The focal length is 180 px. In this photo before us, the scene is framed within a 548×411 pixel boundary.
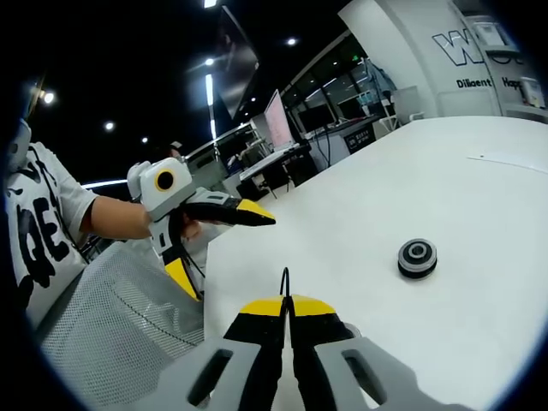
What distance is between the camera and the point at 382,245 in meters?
0.19

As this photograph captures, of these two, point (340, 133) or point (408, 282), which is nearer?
point (408, 282)

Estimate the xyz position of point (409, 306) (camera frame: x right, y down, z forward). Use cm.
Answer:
(10.9, 8.2, 10.9)

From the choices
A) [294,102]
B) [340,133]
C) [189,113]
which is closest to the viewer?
[340,133]

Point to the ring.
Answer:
(285, 280)

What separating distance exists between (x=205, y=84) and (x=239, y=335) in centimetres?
367.2

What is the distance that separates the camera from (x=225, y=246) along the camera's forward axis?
0.43 metres

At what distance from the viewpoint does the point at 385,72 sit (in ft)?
4.83

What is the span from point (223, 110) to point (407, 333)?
481.4cm

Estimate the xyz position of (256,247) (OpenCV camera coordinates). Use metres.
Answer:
(-0.048, 0.072, 0.347)

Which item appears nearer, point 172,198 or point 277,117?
point 172,198

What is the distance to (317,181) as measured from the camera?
54.7 centimetres

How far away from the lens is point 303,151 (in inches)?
29.52

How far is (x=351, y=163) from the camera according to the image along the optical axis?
0.54 metres

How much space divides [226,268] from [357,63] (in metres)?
3.87

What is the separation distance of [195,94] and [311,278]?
12.479 ft

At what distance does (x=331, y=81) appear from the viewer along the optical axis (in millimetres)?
3140

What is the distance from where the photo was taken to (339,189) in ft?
1.33
